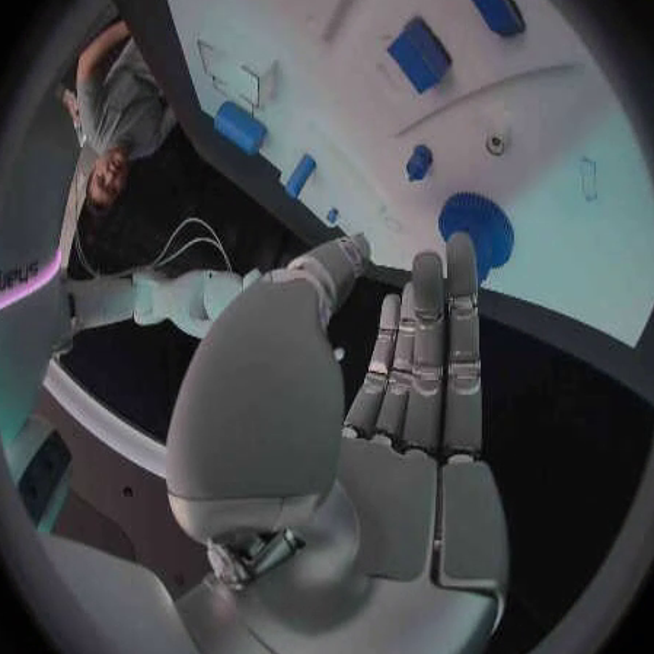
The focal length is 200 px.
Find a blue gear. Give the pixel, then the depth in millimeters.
(477, 230), 106 mm
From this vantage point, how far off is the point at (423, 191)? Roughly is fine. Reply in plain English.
About 135 mm.
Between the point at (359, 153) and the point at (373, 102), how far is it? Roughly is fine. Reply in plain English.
55 mm or so.
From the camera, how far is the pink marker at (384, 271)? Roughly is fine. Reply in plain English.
I don't see a pink marker.
